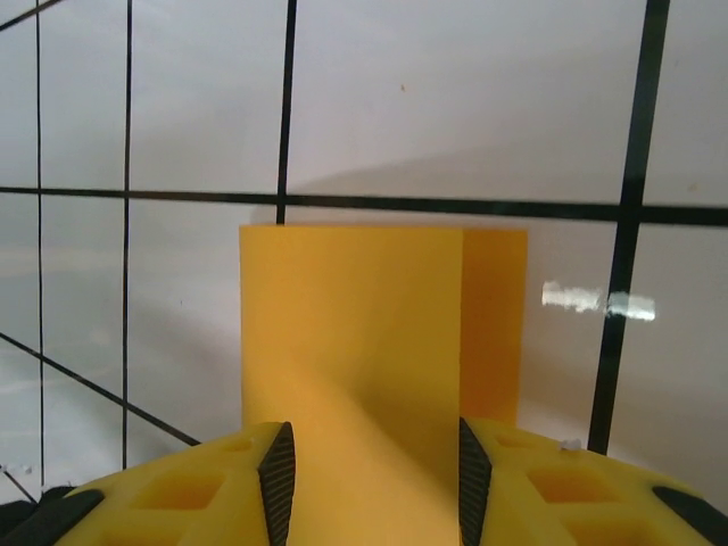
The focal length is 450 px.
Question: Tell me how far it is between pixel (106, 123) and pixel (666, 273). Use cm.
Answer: 23.1 cm

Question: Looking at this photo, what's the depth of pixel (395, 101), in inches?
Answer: 4.8 in

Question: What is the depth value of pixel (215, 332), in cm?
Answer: 17.1 cm

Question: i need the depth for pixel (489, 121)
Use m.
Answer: 0.107 m

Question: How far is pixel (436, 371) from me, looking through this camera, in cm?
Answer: 10.0 cm

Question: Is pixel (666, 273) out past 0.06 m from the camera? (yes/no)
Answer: Yes

